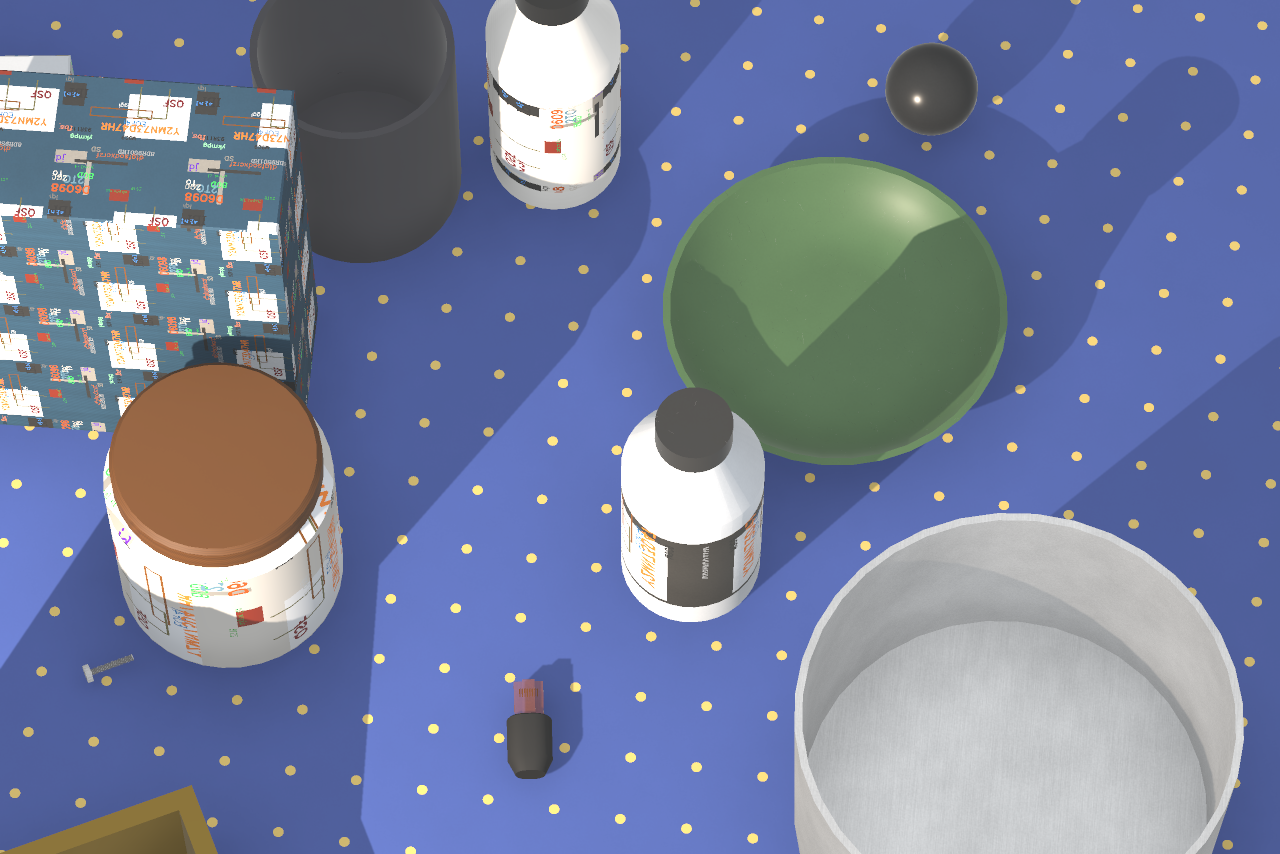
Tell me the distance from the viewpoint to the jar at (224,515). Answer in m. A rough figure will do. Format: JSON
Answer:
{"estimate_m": 2.2}
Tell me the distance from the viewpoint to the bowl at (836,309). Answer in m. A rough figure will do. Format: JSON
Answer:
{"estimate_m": 2.3}
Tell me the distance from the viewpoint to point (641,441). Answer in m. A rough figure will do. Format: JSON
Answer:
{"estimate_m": 2.2}
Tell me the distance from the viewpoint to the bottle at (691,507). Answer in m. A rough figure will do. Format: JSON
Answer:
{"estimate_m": 2.2}
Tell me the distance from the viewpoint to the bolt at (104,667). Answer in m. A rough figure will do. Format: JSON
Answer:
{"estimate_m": 2.3}
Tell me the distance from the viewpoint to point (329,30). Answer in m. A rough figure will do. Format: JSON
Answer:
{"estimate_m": 2.3}
